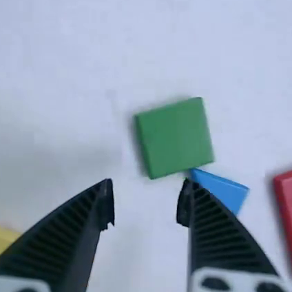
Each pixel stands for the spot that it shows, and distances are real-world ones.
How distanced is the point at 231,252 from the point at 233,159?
0.095m

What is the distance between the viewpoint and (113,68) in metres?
0.160

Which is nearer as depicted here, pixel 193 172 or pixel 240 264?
pixel 240 264

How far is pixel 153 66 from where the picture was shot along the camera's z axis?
16.4cm

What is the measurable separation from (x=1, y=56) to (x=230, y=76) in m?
0.119

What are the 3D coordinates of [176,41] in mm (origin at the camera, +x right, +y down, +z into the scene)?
(16, -55, 164)

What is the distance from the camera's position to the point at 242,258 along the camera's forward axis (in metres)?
0.086

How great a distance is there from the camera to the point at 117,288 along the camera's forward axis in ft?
0.570

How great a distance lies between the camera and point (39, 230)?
9.6cm

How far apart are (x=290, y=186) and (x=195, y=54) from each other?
9.0 centimetres

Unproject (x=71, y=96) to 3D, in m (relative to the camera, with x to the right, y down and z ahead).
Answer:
(-0.038, -0.026, 0.158)

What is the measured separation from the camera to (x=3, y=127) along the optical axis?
0.154 meters

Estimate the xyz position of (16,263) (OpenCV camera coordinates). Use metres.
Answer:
(-0.035, 0.032, 0.083)

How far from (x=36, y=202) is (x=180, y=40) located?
0.373 feet

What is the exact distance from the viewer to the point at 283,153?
182 mm

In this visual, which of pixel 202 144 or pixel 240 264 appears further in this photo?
pixel 202 144

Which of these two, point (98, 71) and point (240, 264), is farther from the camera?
point (98, 71)

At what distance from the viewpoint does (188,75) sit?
0.168 m

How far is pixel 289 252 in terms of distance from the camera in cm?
18.9

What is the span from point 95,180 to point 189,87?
0.234 feet

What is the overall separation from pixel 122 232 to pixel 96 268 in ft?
0.081
